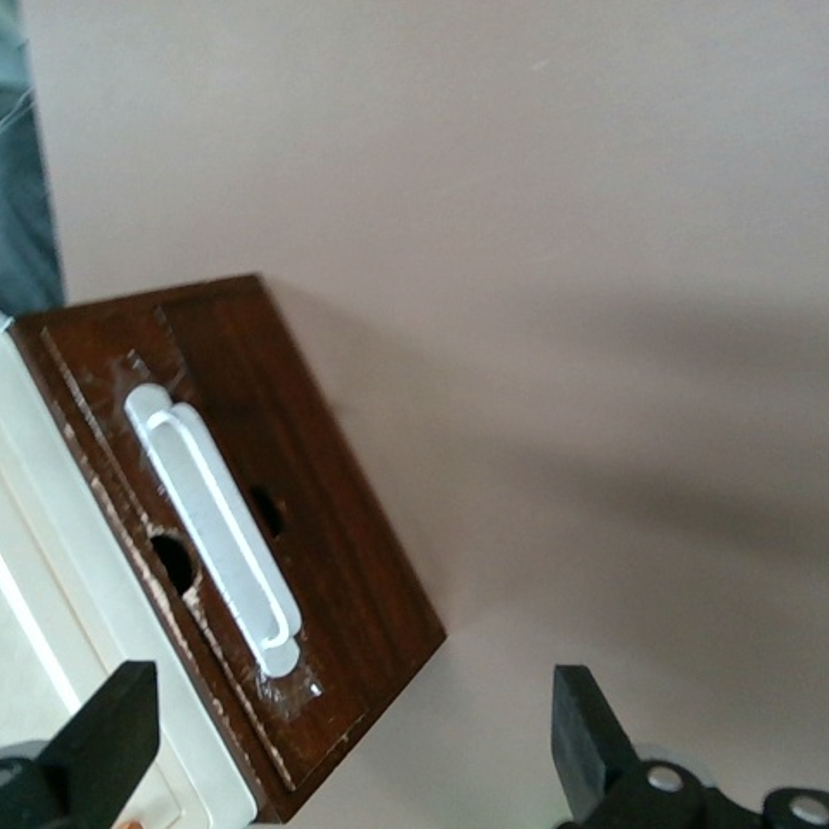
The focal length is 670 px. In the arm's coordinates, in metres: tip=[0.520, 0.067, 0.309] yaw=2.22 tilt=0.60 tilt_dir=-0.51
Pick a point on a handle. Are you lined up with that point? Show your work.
Handle: pixel (182, 449)
Where the gripper would land if lowered straight down: (645, 340)
Offset right in the image ≈ -0.244 m
Offset up in the image ≈ -0.067 m
Image right, in the arm's axes = (cos(yaw), sin(yaw)) = (cos(2.22), sin(2.22)) = (-0.605, 0.797)
Image up, in the arm's axes = (-sin(yaw), cos(yaw)) = (-0.797, -0.605)
Move = offset right * image right + offset up * image up = -0.244 * (-0.605, 0.797) + (-0.067) * (-0.797, -0.605) = (0.201, -0.154) m
New position = tip + move = (0.520, 0.067) + (0.201, -0.154) = (0.721, -0.087) m
Length of the move = sqrt(0.201^2 + (-0.154)^2) = 0.253 m
Lined up (within 0.02 m)? 0.253 >= 0.02, so no
